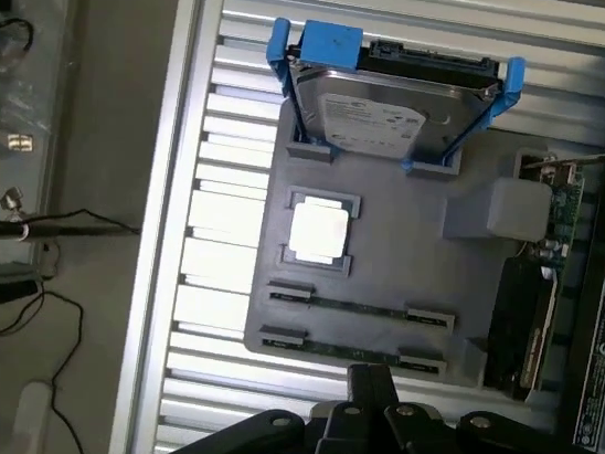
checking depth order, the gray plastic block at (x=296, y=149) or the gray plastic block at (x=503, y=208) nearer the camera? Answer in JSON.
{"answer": "gray plastic block at (x=503, y=208)"}

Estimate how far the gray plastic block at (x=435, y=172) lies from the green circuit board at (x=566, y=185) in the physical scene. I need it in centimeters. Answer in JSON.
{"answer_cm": 8.6}

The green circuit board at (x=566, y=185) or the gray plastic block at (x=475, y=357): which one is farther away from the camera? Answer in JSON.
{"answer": "gray plastic block"}

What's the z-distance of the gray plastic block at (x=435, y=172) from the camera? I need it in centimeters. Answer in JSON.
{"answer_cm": 31.5}

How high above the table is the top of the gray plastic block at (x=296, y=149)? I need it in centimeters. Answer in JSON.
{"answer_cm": 4.6}

